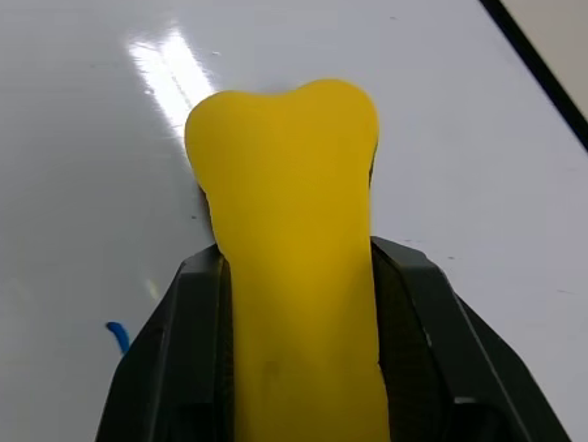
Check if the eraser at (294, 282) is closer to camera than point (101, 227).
yes
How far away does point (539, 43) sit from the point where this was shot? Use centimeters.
About 14.7 cm.
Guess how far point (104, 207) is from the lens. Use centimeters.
About 11.5 cm.
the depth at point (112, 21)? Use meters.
0.122 m from the camera.
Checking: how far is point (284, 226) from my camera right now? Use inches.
The camera is 3.6 in from point (284, 226).
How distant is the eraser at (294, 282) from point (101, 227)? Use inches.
It's about 2.0 in.
